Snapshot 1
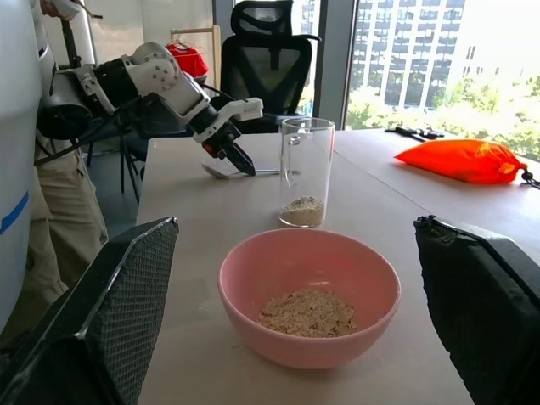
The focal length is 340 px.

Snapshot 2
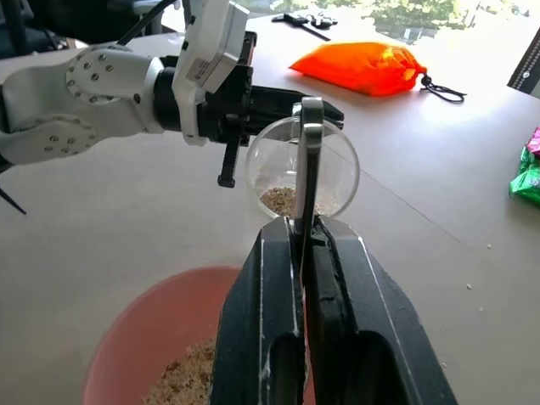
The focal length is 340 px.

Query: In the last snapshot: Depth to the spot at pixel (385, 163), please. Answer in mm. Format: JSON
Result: {"estimate_mm": 400}
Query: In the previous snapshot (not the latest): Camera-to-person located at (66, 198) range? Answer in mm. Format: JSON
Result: {"estimate_mm": 882}
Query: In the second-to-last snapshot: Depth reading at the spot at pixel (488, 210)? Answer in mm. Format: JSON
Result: {"estimate_mm": 486}
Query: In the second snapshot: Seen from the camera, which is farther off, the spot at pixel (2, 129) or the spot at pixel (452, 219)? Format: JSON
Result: {"estimate": "spot at pixel (452, 219)"}
